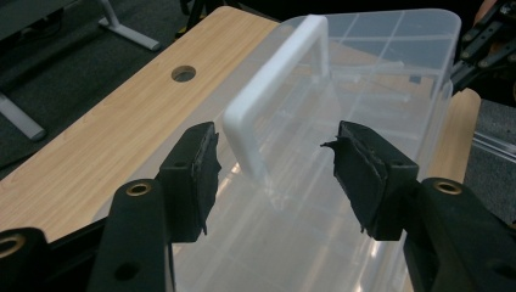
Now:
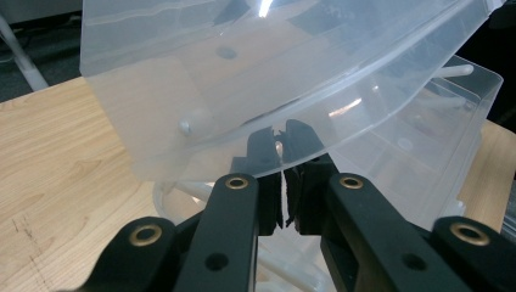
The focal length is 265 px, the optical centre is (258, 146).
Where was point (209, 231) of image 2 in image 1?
on the gripper
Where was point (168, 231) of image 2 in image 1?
on the gripper
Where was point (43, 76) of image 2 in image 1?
[16, 104]
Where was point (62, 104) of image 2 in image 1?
[47, 174]
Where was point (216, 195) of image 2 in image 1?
on the gripper
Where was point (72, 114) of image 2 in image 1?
[59, 183]
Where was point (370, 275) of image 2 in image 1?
on the gripper
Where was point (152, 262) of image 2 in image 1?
on the gripper
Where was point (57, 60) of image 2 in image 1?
[24, 83]
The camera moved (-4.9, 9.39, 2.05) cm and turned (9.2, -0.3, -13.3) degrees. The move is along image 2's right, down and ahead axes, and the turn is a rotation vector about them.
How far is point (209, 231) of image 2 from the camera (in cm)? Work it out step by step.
In image 1: it moves with the camera, so can't triangulate
Depth by eye ≈ 5.9 cm
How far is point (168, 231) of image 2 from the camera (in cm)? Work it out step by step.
In image 1: it moves with the camera, so can't triangulate
Depth by eye ≈ 6.0 cm
